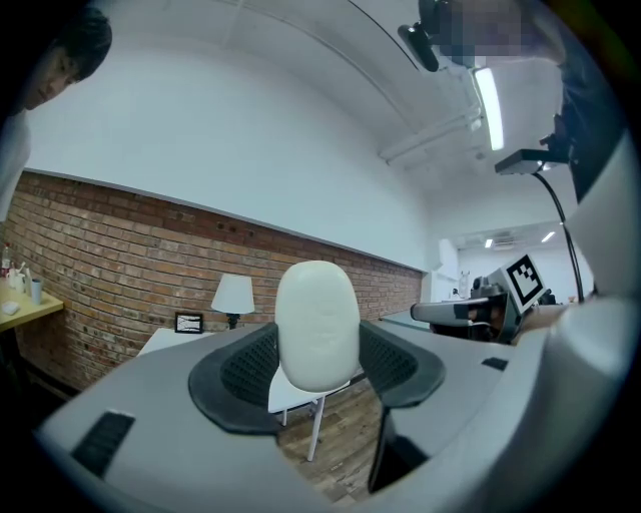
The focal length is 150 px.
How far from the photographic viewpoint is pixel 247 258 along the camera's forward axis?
87.6cm

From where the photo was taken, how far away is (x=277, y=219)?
0.870 metres

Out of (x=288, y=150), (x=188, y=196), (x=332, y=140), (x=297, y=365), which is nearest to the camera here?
(x=297, y=365)

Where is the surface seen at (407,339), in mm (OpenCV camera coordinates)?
(43, 43, 63)

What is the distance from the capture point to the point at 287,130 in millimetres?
945

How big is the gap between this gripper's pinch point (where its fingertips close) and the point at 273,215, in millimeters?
842

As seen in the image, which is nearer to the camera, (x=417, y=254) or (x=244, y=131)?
(x=244, y=131)

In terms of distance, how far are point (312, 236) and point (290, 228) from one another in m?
0.172

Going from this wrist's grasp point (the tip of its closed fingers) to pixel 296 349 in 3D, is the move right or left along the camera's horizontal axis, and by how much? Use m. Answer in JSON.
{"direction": "left", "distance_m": 0.023}

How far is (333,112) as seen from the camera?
52.23 inches

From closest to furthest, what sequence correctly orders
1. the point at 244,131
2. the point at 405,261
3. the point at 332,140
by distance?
the point at 244,131
the point at 332,140
the point at 405,261

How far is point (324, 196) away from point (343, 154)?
23.89 inches

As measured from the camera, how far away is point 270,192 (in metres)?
0.850

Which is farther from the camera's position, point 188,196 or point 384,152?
point 384,152

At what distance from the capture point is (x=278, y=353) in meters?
0.092

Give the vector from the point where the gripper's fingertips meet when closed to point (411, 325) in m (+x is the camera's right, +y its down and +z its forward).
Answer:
(0.916, 0.674, 1.202)

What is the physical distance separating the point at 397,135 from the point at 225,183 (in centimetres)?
247.5

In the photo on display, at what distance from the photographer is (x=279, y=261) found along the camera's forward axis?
39.56 inches

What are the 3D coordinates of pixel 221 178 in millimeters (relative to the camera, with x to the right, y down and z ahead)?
(-524, -400, 678)

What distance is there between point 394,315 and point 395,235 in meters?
1.038

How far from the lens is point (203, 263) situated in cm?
71.8

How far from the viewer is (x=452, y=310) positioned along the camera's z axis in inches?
5.92

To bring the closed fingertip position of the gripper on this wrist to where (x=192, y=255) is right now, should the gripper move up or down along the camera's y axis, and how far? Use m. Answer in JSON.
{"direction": "up", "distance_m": 0.040}

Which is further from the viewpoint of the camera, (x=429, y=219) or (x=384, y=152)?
(x=429, y=219)

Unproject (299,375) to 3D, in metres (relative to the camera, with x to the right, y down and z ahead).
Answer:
(-0.013, 0.082, 0.085)

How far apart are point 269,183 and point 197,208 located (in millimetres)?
451

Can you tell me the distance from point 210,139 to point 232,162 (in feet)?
0.669
